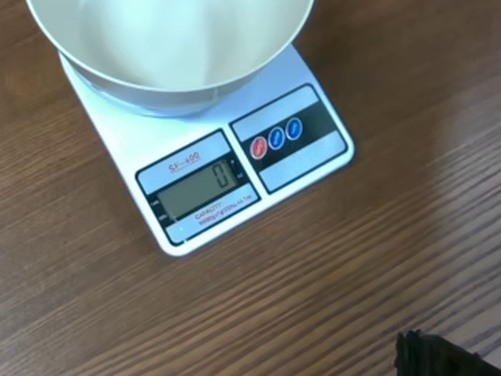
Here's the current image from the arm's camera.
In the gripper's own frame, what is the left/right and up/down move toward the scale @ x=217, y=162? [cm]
right by 2.7 centimetres and down by 6.6 centimetres
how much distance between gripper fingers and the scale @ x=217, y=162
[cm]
roughly 24.5 centimetres
